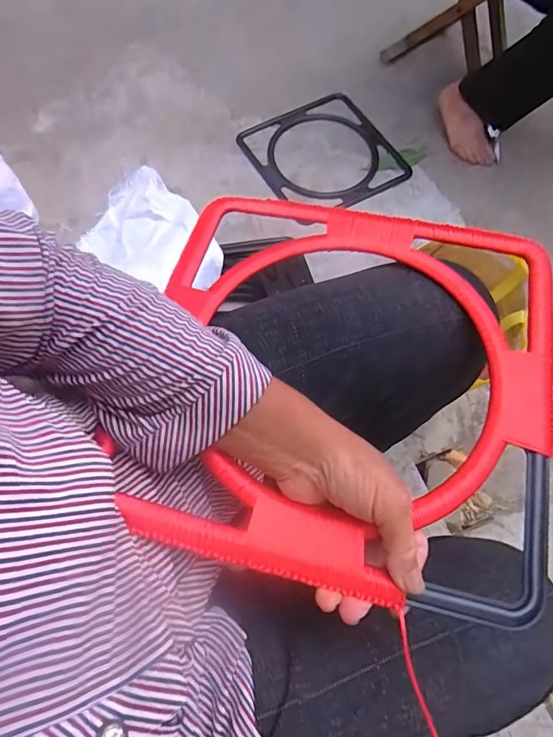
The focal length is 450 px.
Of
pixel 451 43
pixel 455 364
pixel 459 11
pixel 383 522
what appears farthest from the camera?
pixel 451 43

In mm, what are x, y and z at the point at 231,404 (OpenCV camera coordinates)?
(-30, 24, 301)

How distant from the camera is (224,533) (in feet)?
1.004

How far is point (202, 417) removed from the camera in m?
0.303

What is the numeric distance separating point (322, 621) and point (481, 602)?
116 mm

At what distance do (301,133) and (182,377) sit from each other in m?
1.013

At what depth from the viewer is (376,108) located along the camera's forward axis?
1290mm

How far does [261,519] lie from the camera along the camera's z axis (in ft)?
1.024

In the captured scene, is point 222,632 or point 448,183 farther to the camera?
point 448,183

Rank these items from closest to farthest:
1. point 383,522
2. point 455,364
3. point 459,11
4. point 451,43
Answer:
point 383,522, point 455,364, point 459,11, point 451,43

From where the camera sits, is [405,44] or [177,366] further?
[405,44]

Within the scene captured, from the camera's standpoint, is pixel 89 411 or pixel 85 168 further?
pixel 85 168

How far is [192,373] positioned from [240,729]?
230 millimetres

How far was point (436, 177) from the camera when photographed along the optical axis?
43.28 inches

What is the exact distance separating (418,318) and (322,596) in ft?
0.750

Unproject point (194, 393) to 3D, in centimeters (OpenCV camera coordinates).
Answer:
(-5.4, 1.6, 29.6)

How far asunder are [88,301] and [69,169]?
1020 millimetres

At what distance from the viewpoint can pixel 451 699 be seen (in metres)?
0.328

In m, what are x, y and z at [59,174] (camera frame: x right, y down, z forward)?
(-0.536, -0.479, 1.114)

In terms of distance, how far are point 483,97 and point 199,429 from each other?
3.622ft

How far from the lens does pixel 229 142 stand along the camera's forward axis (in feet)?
3.483

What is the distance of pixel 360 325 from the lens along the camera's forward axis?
0.382m

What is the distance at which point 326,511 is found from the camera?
1.045 feet
